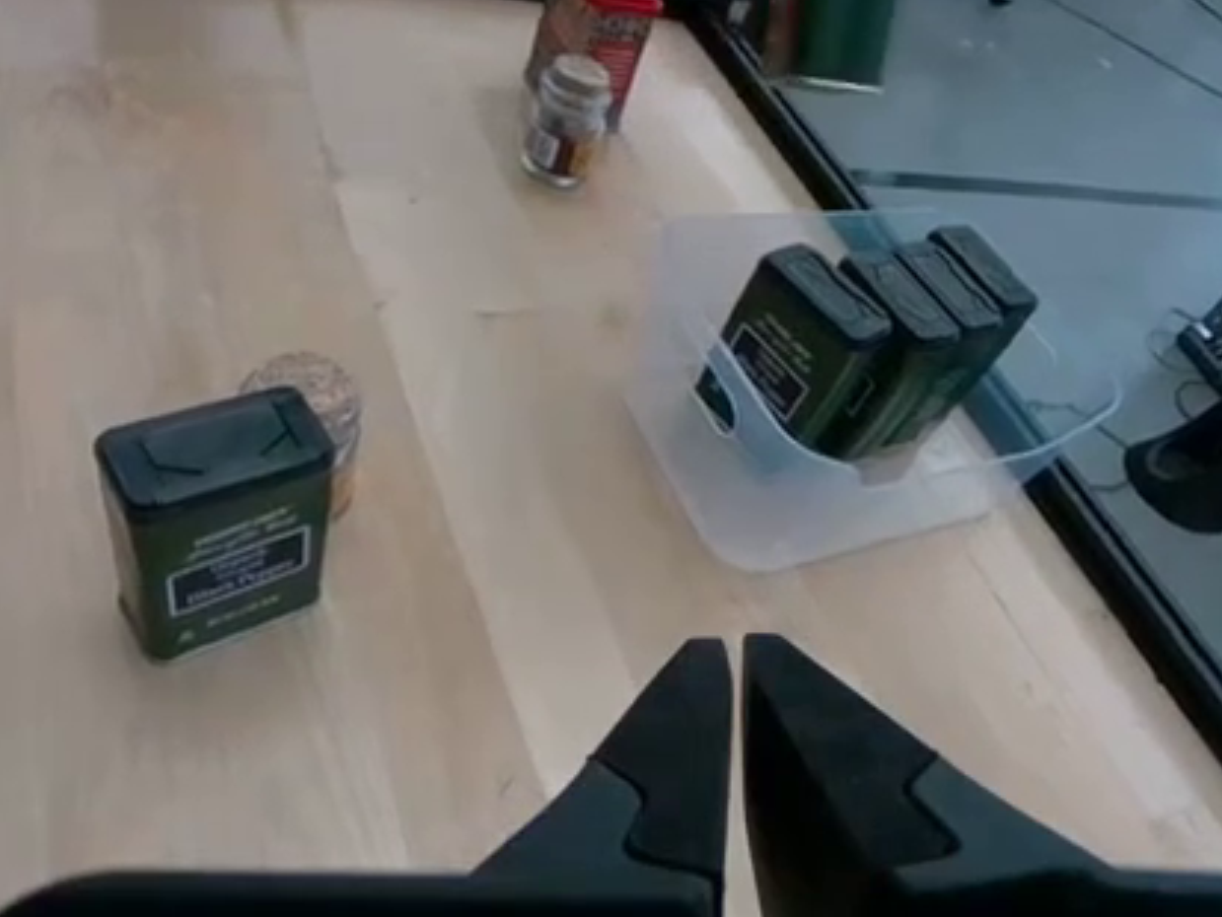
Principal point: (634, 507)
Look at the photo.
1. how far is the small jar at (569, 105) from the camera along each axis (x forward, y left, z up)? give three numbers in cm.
(50.7, 3.7, 21.3)
